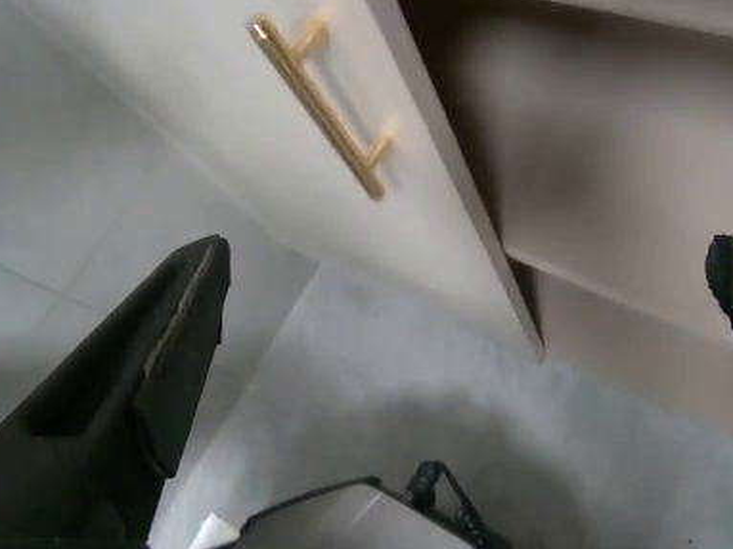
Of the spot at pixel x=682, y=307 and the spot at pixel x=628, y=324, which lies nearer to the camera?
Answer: Looking at the spot at pixel x=682, y=307 and the spot at pixel x=628, y=324, the camera sits closer to the spot at pixel x=682, y=307.
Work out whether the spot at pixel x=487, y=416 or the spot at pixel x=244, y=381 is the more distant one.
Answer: Out of the spot at pixel x=487, y=416 and the spot at pixel x=244, y=381, the one further from the camera is the spot at pixel x=244, y=381.
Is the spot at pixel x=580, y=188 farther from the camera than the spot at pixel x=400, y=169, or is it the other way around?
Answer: Comparing the spot at pixel x=400, y=169 and the spot at pixel x=580, y=188, the more distant object is the spot at pixel x=580, y=188.
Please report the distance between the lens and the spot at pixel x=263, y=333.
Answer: The estimated depth of the spot at pixel x=263, y=333 from the camera is 101.2 centimetres.
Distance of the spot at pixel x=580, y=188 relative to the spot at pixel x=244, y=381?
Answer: Going straight from the spot at pixel x=244, y=381 to the spot at pixel x=580, y=188 covers 68.2 centimetres.
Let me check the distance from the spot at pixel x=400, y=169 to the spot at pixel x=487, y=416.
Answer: The estimated distance from the spot at pixel x=487, y=416 to the spot at pixel x=400, y=169 is 57.0 centimetres.
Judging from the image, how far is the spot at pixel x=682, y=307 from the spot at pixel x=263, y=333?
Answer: Taking depth into account, the spot at pixel x=682, y=307 and the spot at pixel x=263, y=333 are 69.1 centimetres apart.
